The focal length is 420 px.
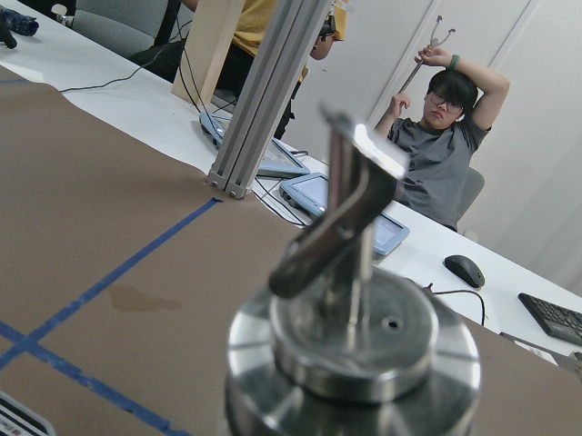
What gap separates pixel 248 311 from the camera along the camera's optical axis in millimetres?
184

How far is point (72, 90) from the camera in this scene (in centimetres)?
101.1

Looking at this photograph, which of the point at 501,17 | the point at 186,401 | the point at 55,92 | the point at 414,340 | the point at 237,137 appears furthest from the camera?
the point at 501,17

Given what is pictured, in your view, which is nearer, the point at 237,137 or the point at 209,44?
the point at 237,137

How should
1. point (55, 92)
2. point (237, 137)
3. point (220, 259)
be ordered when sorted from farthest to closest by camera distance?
point (55, 92)
point (237, 137)
point (220, 259)

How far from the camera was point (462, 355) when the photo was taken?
0.158 metres

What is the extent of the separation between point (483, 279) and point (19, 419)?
38.88 inches

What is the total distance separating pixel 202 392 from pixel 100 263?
0.172 metres

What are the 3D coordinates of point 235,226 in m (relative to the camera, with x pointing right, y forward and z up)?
(-0.081, 0.594, -0.014)

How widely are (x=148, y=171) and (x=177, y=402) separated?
379 mm

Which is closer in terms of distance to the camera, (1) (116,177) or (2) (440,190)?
(1) (116,177)

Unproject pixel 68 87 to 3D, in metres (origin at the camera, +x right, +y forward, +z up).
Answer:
(-0.538, 1.011, 0.311)

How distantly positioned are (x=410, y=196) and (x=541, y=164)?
1109 millimetres

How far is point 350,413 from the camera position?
14.5 centimetres

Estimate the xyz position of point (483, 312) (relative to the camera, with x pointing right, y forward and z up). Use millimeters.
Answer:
(417, 916, -208)

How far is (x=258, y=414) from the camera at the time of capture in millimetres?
148

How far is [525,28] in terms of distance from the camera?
6.930 feet

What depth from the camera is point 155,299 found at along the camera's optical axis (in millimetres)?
417

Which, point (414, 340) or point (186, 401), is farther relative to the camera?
point (186, 401)

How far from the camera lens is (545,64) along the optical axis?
214.3cm

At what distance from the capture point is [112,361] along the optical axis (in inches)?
13.44

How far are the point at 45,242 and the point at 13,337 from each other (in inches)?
4.83

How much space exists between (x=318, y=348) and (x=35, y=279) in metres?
0.328
